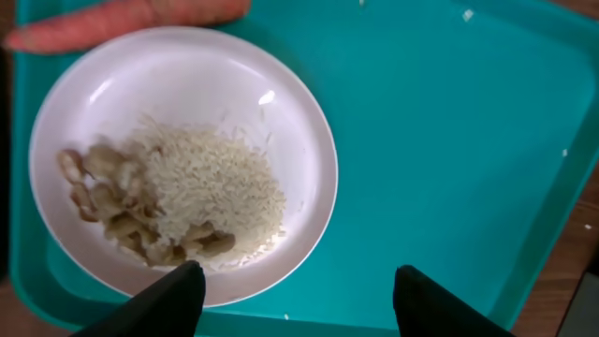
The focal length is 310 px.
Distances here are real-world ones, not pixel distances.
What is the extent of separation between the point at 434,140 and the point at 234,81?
156 millimetres

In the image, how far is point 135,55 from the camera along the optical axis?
0.172 m

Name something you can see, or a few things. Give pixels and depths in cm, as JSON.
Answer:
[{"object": "teal tray", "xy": [449, 140], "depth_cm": 23.8}, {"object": "plate", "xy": [187, 69], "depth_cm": 18.5}, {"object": "carrot", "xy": [103, 22], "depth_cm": 15.5}]

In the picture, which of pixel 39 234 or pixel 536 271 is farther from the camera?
pixel 536 271

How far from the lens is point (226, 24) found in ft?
0.619

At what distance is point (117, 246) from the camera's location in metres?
0.208

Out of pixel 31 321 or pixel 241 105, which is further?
pixel 31 321

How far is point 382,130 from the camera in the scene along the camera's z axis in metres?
0.226

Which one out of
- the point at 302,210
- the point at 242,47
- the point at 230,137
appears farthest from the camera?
the point at 302,210

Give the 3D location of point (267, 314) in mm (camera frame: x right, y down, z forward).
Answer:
(-28, 122, 255)

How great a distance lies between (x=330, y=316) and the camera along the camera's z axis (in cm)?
26.7

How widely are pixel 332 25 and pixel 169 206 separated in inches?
6.19

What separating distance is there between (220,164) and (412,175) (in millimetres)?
147

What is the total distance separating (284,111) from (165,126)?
0.076m

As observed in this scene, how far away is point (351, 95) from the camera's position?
0.703ft

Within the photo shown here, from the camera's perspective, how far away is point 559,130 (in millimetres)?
252

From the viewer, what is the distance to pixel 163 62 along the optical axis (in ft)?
0.592

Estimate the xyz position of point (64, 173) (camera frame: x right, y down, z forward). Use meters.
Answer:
(-0.146, 0.003, 0.186)
